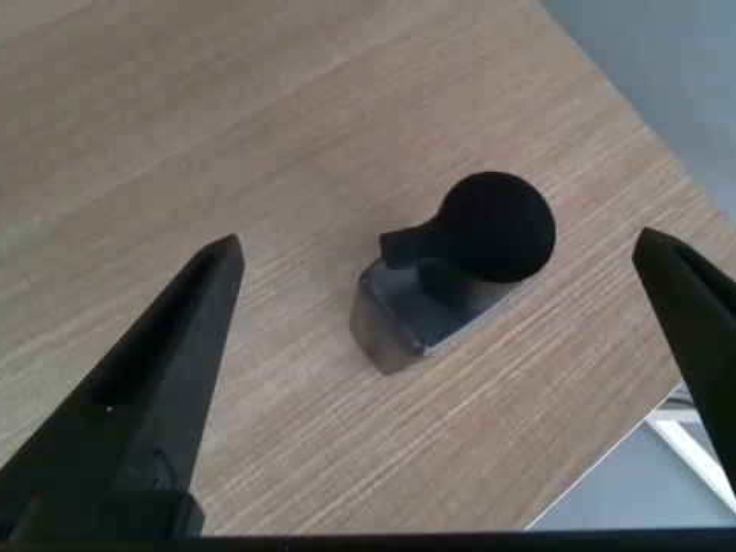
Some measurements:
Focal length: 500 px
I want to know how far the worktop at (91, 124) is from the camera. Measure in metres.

about 0.265 m

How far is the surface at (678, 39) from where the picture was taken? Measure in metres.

about 1.306 m

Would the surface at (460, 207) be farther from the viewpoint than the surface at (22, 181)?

no

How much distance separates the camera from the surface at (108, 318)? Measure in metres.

about 0.242 m

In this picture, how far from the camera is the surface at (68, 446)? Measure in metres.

about 0.069 m

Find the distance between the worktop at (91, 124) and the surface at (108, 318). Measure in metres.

about 0.103 m

